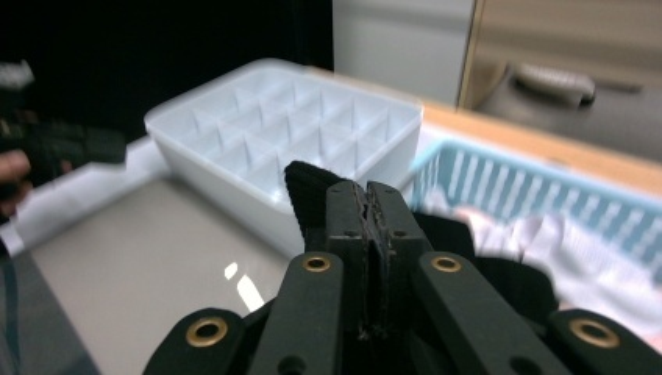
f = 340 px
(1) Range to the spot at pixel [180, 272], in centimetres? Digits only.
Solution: 35.3
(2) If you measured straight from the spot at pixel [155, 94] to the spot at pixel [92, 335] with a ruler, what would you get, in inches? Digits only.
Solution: 39.8
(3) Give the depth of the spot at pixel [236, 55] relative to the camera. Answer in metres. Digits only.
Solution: 1.325
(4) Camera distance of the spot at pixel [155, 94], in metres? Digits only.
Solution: 1.133
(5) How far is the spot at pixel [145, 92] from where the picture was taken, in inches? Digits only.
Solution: 43.6
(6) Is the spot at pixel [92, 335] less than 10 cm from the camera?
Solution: No.
